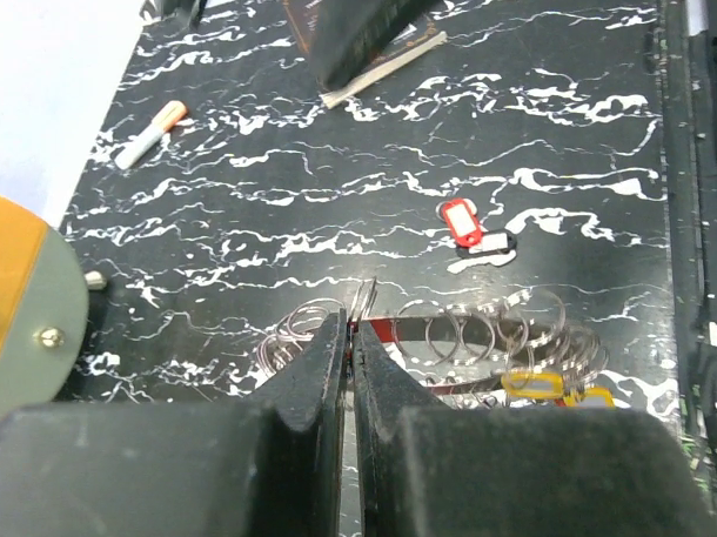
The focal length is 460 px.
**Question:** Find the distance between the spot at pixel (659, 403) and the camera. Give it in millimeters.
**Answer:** about 295 millimeters

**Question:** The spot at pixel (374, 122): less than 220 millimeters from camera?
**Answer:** nope

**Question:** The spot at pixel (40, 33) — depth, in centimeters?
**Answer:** about 61.4 centimeters

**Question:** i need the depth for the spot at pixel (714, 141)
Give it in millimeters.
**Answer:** about 344 millimeters

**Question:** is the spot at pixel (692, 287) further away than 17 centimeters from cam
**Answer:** yep

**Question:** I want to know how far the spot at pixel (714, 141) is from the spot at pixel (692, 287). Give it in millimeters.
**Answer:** about 117 millimeters

